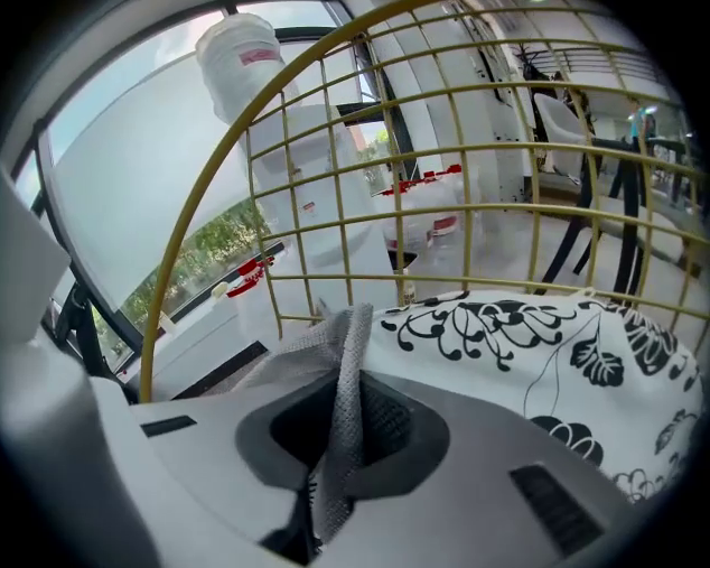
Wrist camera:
- How far does the cloth located at (x=319, y=352) lie from the point of view of this shot (inches)? (Use "unknown" if it's out of view.)
- Roughly 4.5 inches.
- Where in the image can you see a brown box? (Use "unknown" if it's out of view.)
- unknown
- Find out if the surface at (x=418, y=227) is farther than 20 inches from the camera
- Yes.
